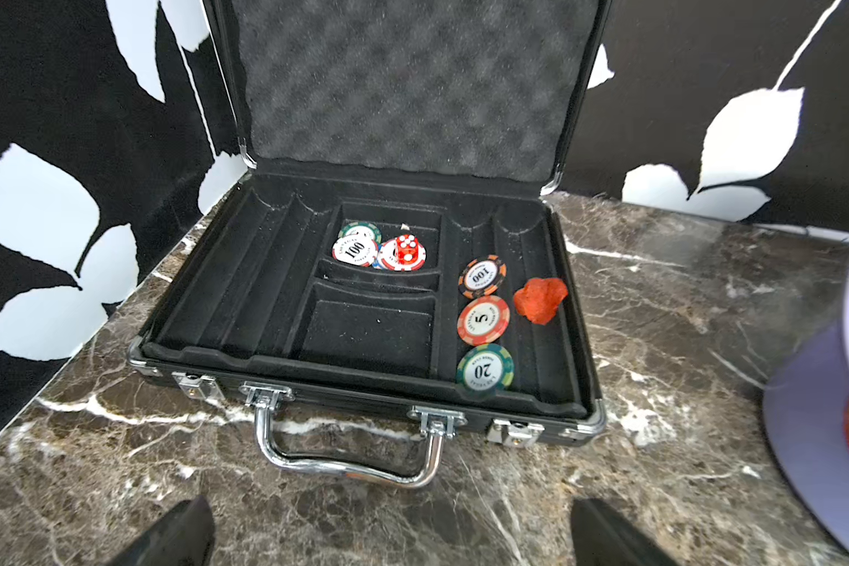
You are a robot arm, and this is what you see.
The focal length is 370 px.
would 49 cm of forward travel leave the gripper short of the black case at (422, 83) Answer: no
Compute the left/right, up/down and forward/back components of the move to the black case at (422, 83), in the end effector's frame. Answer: 0.028 m to the right, 0.101 m up, 0.294 m forward
